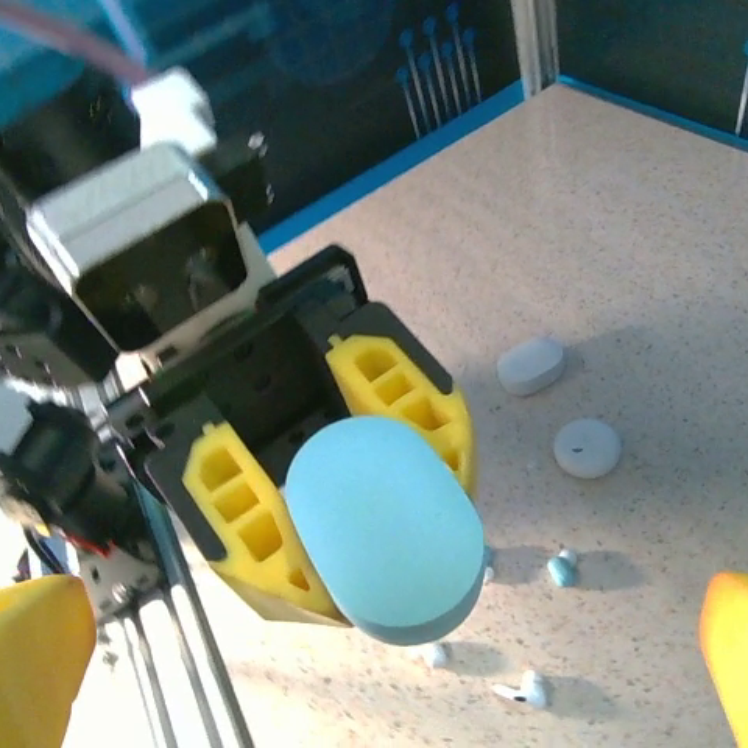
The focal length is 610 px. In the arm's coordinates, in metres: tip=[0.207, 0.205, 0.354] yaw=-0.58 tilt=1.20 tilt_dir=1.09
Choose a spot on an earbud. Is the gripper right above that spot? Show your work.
Earbud: at (530, 692)
Where the gripper would land: below the picture
Gap right in the picture: about -0.001 m
Gap up in the picture: about 0.070 m
Picture right, in the arm's axes = (cos(yaw), sin(yaw)) = (cos(-0.58), sin(-0.58)) = (0.836, -0.548)
Picture up, in the arm's axes = (-sin(yaw), cos(yaw)) = (0.548, 0.836)
Move = gap right * picture right + gap up * picture up = -0.001 * (0.836, -0.548) + 0.070 * (0.548, 0.836) = (0.038, 0.059) m
Target = tip + move = (0.207, 0.205) + (0.038, 0.059) = (0.245, 0.264) m
Distance to move = sqrt(0.038^2 + 0.059^2) = 0.070 m
Lined up (within 0.02 m)? 0.070 >= 0.02, so no
